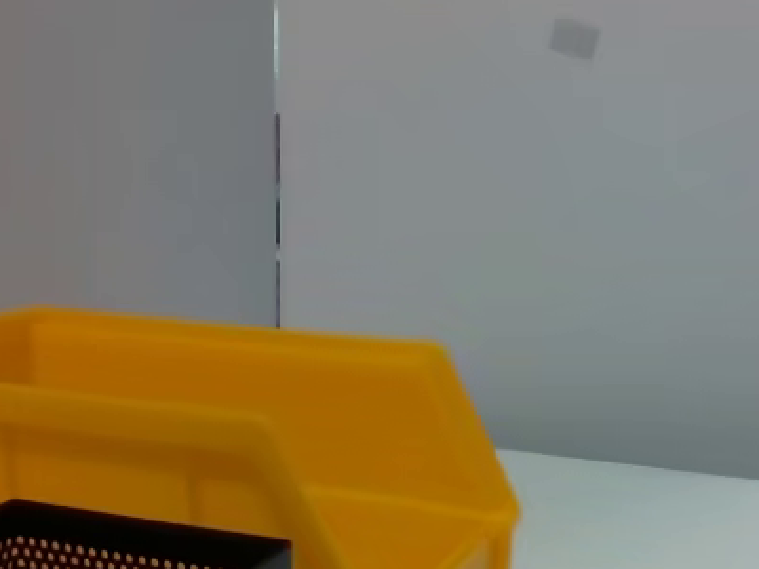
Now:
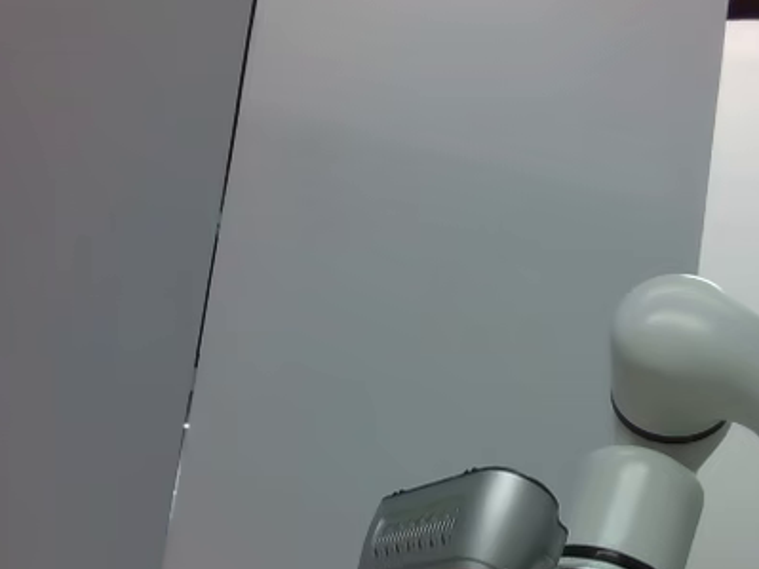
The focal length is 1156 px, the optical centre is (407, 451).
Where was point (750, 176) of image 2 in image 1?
out of view
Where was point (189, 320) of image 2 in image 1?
out of view
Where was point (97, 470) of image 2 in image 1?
out of view
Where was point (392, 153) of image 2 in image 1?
out of view
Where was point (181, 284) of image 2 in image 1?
out of view
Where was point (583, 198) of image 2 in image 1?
out of view
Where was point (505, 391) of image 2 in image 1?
out of view
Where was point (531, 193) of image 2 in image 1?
out of view
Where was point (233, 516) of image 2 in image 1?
out of view
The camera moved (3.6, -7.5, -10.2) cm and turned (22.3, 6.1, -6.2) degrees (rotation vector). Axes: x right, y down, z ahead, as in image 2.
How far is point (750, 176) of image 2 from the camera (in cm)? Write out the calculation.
In image 1: out of view, so can't triangulate
Depth by eye ≈ 214.8 cm
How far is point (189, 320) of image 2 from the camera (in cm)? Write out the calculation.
In image 1: out of view, so can't triangulate
Depth by eye ≈ 92.9 cm
